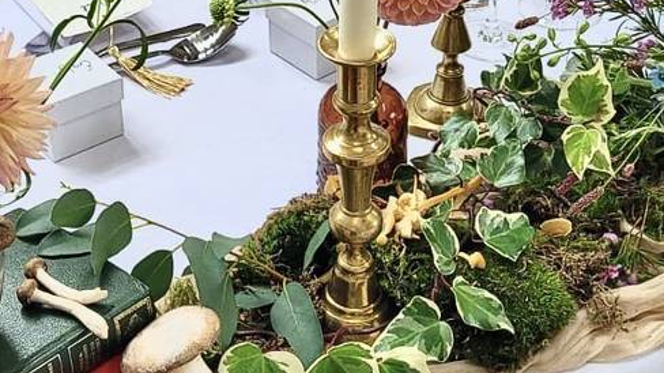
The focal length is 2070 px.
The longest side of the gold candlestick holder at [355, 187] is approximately 18 cm.
